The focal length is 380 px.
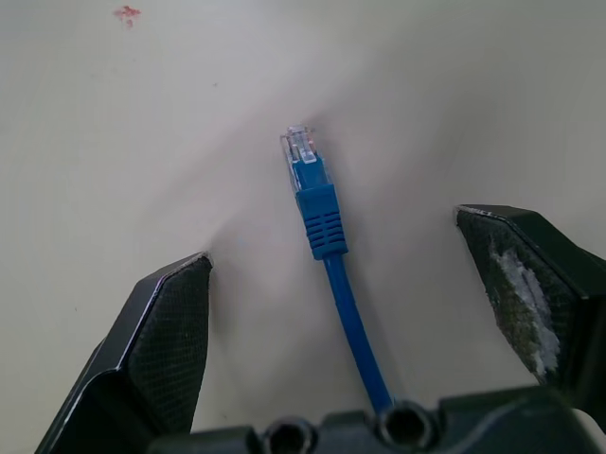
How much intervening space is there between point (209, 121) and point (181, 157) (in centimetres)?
1.5

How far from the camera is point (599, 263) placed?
63 millimetres

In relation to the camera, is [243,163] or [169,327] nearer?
[169,327]

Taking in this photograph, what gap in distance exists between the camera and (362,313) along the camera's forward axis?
0.328 ft

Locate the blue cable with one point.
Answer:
(326, 255)

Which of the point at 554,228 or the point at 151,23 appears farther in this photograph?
the point at 151,23

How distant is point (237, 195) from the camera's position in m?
0.113

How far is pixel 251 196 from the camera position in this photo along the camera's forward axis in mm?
112

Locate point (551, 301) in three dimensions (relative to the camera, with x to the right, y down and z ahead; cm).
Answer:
(4.4, 1.3, 6.4)

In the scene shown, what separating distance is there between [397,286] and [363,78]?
0.065 m

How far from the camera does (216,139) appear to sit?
118 mm

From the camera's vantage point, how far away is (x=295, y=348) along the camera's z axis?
10.0cm

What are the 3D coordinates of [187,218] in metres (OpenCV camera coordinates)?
(-0.034, -0.002, 0.113)

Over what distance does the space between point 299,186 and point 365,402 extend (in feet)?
0.194

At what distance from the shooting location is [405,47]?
0.387 feet

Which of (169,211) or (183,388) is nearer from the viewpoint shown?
(183,388)

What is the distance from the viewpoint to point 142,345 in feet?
0.212

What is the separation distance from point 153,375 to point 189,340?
16 millimetres
